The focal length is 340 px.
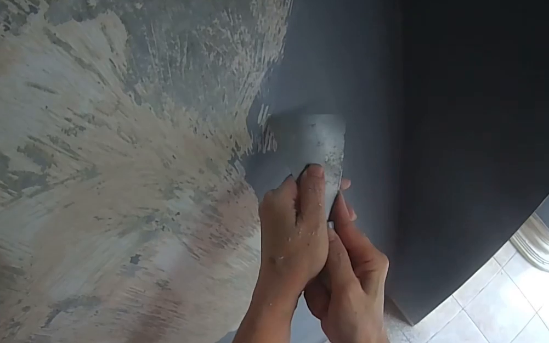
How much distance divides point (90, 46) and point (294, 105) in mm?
179

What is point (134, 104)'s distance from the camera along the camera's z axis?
20.1 centimetres

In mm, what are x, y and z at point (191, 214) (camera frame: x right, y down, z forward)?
(-76, 39, 304)

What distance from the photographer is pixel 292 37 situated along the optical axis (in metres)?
0.24

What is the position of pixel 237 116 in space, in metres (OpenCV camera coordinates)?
(-0.028, -0.044, 0.265)

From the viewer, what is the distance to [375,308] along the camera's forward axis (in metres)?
0.24

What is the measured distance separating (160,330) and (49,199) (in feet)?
0.94

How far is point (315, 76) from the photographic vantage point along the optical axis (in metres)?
0.28

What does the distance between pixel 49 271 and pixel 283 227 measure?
19.9 cm

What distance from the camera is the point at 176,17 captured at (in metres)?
0.18

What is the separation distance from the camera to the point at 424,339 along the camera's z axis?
50.50 inches

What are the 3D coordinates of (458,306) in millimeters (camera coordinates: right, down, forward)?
(875, 577, 1310)

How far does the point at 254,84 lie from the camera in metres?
0.25

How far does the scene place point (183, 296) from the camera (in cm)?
39.1

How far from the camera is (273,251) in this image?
255 mm
